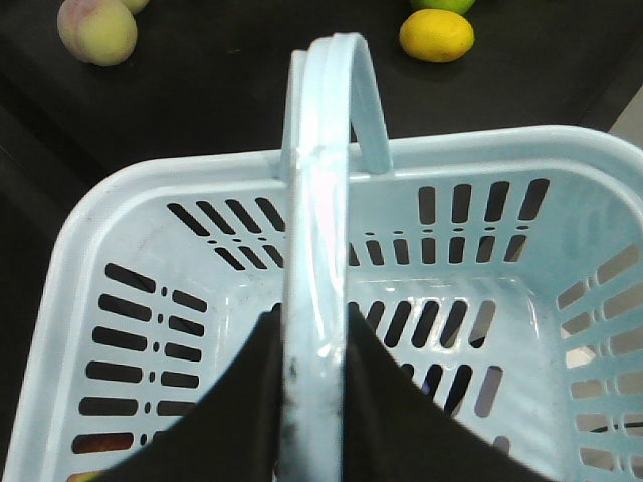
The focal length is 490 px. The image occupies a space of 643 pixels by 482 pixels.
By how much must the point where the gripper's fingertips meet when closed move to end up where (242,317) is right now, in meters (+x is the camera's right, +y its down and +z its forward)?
(-0.050, 0.041, 0.240)

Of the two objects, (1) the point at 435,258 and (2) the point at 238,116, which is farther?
(2) the point at 238,116

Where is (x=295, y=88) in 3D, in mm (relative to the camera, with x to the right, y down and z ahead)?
(-4, -33, 125)

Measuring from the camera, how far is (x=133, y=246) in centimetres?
27.2

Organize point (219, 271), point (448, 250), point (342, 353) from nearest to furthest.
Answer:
point (342, 353) → point (448, 250) → point (219, 271)

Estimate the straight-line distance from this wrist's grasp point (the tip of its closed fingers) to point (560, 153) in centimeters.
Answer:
15.1

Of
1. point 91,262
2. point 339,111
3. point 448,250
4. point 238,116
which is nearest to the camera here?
point 339,111

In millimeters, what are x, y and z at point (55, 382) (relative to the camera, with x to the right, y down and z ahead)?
(-114, 73, 224)

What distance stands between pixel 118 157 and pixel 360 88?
451mm

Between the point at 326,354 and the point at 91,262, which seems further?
the point at 91,262

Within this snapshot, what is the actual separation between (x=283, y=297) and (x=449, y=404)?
0.811 ft

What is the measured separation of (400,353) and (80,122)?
453mm

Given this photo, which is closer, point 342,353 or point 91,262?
point 342,353

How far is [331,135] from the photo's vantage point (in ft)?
0.38

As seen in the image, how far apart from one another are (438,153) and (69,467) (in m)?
0.21

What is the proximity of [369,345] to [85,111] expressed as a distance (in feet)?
1.88

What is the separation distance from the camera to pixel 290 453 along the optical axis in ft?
0.31

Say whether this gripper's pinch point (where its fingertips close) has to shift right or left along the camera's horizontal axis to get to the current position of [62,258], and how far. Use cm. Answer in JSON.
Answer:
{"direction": "left", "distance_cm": 11.7}

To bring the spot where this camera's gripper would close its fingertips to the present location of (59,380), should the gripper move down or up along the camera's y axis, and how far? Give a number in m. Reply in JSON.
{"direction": "down", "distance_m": 0.042}

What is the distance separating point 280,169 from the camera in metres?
0.24

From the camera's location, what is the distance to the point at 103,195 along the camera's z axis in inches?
9.89

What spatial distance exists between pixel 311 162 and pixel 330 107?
0.052 ft

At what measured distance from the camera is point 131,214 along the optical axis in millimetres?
263

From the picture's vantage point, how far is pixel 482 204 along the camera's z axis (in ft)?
0.82

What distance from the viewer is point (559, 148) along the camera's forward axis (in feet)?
0.69

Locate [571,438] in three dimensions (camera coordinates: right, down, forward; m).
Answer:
(0.142, 0.120, 0.275)

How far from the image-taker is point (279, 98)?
0.58 meters
